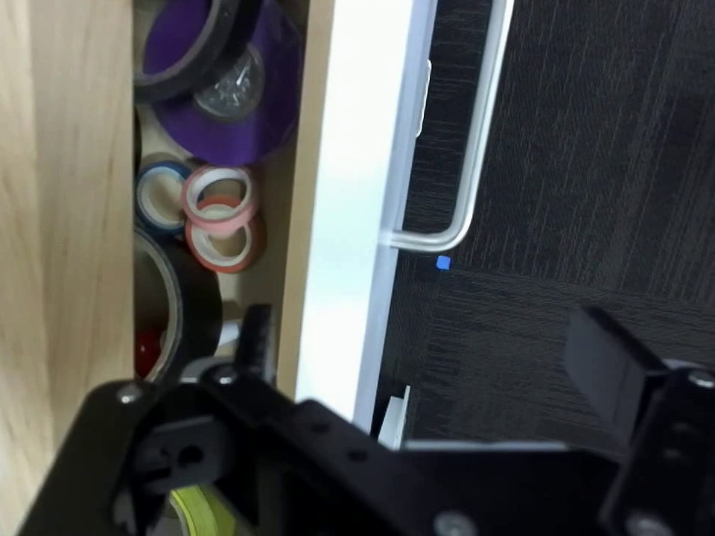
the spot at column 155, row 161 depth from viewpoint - 25.5 cm
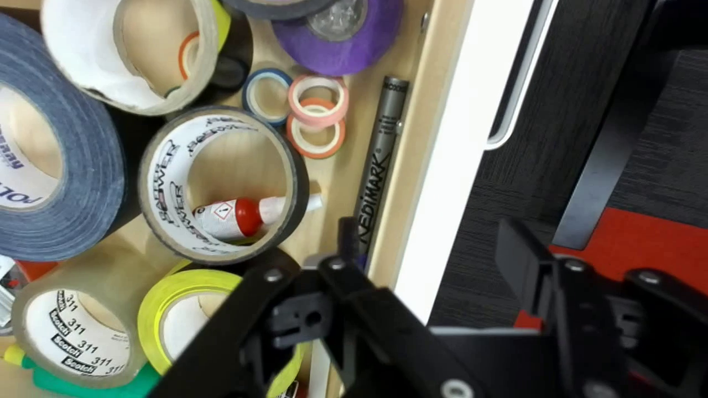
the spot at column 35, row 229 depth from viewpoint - 25.6 cm
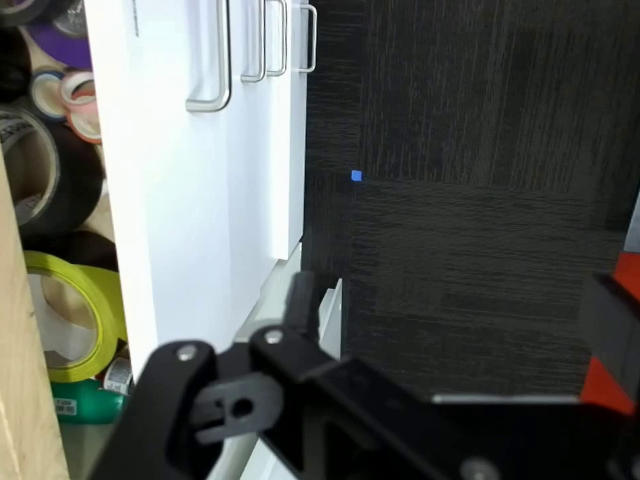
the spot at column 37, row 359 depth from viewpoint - 30.7 cm
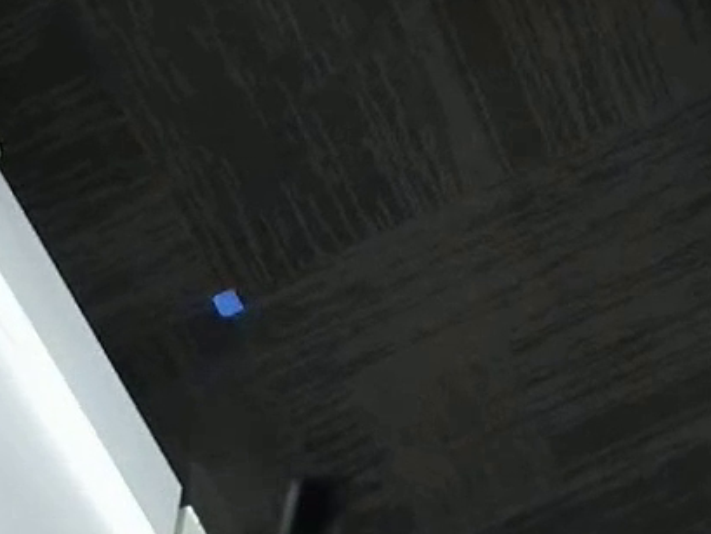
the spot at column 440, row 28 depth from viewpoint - 118.0 cm
